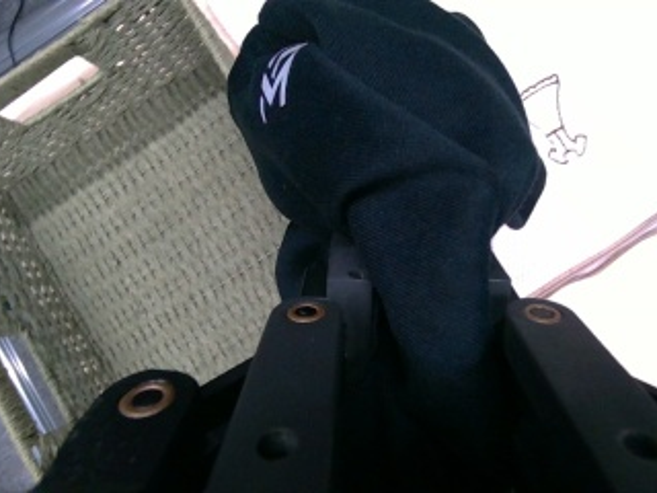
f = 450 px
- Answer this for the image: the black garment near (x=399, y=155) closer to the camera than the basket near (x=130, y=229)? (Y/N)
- Y
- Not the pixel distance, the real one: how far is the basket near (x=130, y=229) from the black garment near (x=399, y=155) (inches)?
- Approximately 15.7 inches.
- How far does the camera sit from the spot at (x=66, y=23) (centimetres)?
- Close to 114.6 centimetres.
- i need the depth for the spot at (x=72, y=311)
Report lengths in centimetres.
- 43.6 centimetres.
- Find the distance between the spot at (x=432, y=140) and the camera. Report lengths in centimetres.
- It's about 8.2 centimetres away.
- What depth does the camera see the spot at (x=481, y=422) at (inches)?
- The depth is 3.0 inches.
